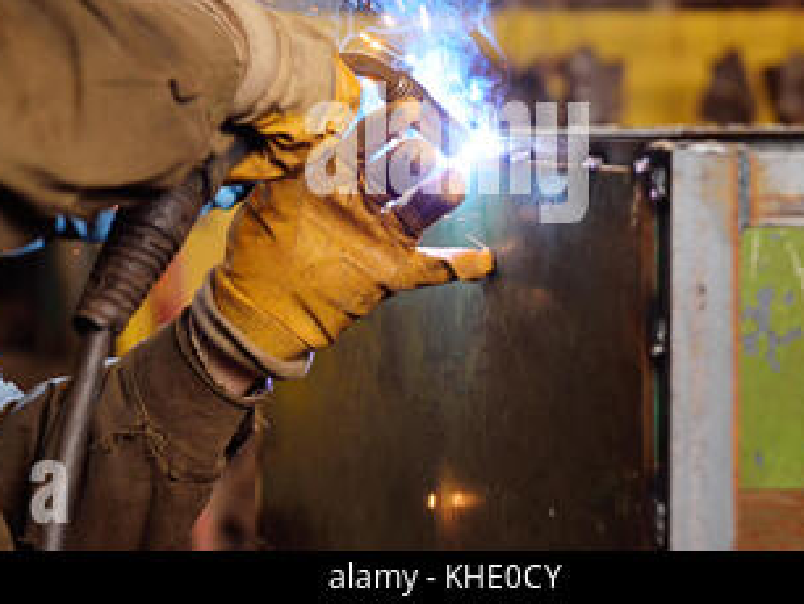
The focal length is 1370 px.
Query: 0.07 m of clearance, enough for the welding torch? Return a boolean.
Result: true
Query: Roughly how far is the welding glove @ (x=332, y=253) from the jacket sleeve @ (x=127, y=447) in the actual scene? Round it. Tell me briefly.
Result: Estimated: 0.20 m.
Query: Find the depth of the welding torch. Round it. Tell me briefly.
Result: About 0.76 m from the camera.
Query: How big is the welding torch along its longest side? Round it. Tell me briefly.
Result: That's around 0.33 m.
